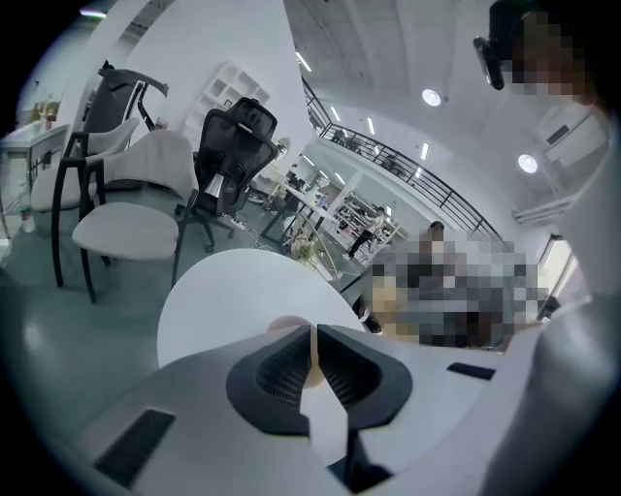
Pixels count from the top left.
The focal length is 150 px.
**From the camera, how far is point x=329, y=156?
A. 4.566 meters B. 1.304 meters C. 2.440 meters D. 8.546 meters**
A

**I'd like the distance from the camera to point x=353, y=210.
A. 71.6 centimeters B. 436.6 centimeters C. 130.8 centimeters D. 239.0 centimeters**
B

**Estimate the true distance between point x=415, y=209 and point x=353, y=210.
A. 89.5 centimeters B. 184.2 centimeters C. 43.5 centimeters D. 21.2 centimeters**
B

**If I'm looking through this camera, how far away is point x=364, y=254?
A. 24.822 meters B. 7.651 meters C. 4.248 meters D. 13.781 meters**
C

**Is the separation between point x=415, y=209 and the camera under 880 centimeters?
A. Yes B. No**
A

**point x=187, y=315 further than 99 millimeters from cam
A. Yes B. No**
A

